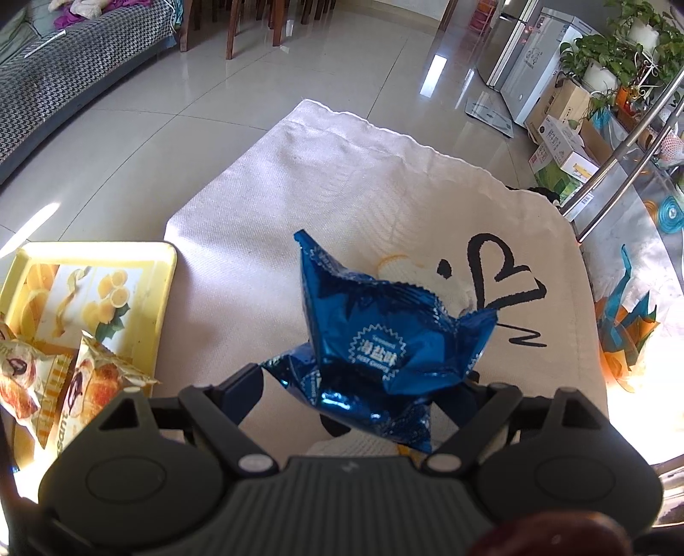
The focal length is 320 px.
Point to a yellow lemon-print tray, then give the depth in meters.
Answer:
(90,274), 0.232 meters

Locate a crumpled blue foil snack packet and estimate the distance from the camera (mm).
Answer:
[376,338], 103 mm

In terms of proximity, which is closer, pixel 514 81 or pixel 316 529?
pixel 316 529

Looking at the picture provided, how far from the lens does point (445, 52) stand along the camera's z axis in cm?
186.8

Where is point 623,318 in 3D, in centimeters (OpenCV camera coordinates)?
(53.4, 4.5, 45.1)

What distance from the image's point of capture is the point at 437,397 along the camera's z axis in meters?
0.11

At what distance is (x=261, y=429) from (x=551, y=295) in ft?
1.08

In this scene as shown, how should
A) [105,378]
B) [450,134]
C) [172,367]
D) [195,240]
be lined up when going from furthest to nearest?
[450,134] > [195,240] > [172,367] > [105,378]

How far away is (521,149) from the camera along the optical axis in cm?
118.4

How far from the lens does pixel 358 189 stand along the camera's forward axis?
0.32 metres

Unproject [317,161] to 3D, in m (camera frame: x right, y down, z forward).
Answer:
(-0.037, -0.153, 0.340)

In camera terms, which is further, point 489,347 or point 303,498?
point 489,347

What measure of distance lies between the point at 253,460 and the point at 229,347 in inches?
7.65

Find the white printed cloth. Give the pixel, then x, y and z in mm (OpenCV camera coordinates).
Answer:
(299, 188), at (-51, -108, 309)

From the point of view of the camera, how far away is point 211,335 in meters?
0.24

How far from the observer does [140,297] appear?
0.772ft

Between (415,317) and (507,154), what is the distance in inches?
52.01

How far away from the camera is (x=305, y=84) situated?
1.02 metres

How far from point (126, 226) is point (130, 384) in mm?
574

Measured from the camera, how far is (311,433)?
0.22m
